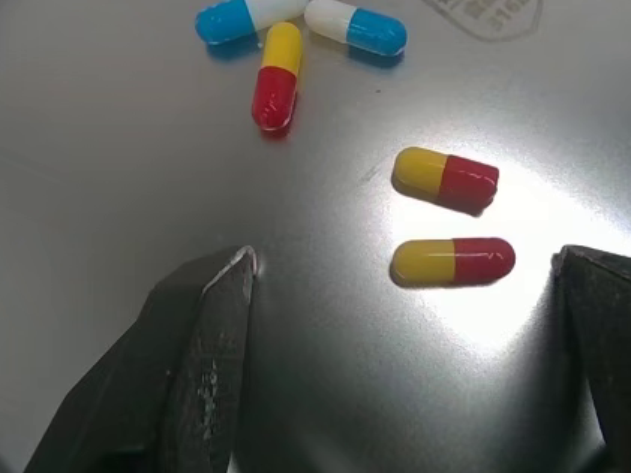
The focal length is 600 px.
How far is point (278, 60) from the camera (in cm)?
11.2
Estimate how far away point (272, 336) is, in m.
0.103
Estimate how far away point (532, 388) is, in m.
0.098
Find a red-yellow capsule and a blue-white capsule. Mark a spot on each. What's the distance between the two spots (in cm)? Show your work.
Red-yellow capsule: at (424, 262), depth ≈ 10.2 cm
Blue-white capsule: at (378, 33), depth ≈ 11.4 cm
Difference in the image plane ≈ 4.4 cm
Depth difference = 11.4 - 10.2 = 1.2 cm
Total distance = sqrt(difference in the image plane^2 + depth difference^2) = sqrt(4.4^2 + 1.2^2) = 4.6 cm
